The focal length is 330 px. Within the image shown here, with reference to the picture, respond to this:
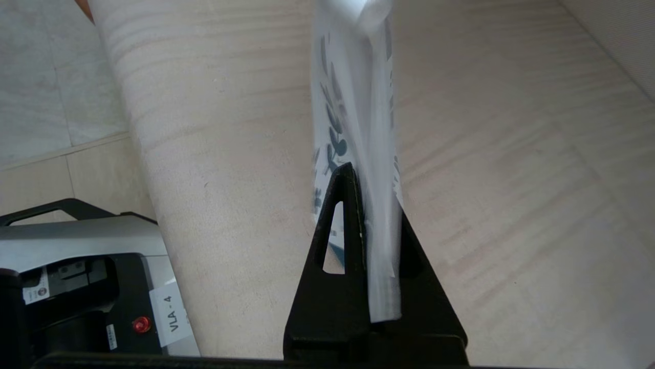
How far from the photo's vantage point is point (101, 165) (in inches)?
38.09

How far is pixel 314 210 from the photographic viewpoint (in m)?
0.170

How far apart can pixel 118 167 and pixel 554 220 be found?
109.4 cm

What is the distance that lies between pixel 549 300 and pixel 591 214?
0.068 meters

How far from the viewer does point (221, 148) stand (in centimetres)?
17.8

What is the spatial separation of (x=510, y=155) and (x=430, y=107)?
5.8cm

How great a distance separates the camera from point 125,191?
3.103 ft

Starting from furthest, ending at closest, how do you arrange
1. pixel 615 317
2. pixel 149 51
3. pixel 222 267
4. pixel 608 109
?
1. pixel 608 109
2. pixel 149 51
3. pixel 615 317
4. pixel 222 267

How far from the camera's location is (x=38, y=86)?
1047 mm

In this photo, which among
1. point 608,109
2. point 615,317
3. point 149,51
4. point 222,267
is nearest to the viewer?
point 222,267

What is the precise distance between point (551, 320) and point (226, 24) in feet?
0.842

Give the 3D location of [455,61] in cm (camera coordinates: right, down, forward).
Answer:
(9.0, -8.9, 23.7)

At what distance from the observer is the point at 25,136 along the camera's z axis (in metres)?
0.973

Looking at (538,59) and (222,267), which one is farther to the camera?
(538,59)

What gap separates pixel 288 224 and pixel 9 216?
2.619 ft

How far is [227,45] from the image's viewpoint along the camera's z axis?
0.686ft

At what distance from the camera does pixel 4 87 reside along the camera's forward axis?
1.031 meters

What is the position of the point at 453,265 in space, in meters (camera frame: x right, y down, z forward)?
(0.063, 0.041, 0.169)

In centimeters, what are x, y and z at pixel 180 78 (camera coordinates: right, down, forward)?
(-8.9, -6.3, 19.4)

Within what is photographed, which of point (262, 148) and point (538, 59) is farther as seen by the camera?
point (538, 59)

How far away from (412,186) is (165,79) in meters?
0.157

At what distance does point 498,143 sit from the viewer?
0.692 feet

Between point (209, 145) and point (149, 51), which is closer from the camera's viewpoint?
point (209, 145)
